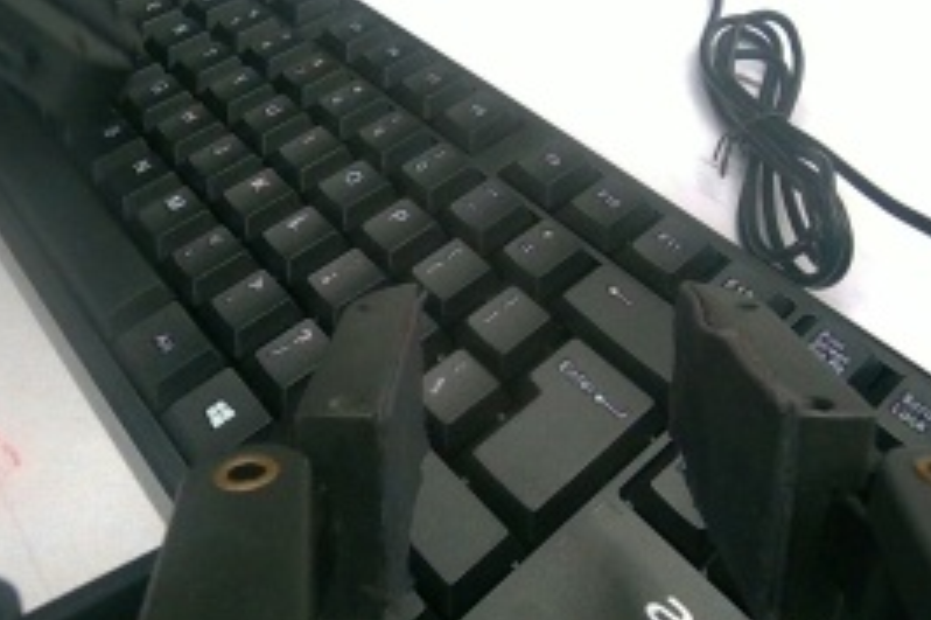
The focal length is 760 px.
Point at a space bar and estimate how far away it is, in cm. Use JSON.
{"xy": [120, 292], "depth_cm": 17.1}
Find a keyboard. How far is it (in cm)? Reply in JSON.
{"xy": [306, 169], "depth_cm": 19.2}
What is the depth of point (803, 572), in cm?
7.5
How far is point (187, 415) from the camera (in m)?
0.150
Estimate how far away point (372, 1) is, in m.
0.281
